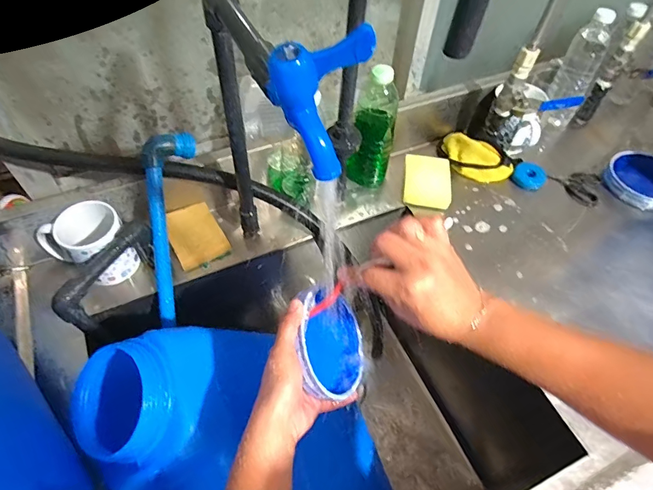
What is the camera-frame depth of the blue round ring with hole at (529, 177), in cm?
74.5
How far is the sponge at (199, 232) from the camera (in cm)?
63.4
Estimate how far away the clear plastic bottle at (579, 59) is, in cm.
76.7
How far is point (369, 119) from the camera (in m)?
0.647
